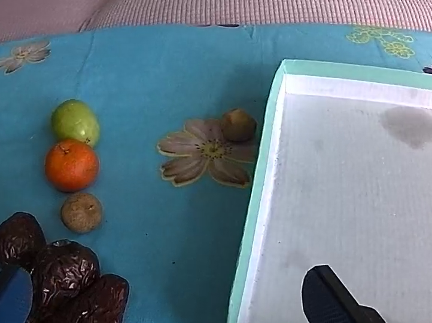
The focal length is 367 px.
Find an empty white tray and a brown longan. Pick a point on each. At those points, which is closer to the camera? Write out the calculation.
Empty white tray: at (249, 235), depth ≈ 17.6 cm
Brown longan: at (81, 211), depth ≈ 22.3 cm
Comparison: 17.6 < 22.3
Closer to the camera: empty white tray
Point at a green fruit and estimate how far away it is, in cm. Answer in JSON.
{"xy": [76, 121], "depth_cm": 27.9}
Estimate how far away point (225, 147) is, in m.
0.269
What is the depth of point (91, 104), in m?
0.336
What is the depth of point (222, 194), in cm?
23.7
